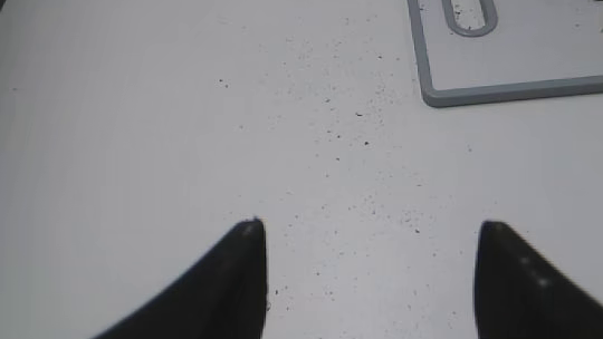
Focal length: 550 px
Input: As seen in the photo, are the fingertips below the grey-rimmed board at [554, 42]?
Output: yes
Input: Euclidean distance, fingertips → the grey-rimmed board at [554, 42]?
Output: 0.342 meters
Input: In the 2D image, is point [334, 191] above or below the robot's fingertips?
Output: above
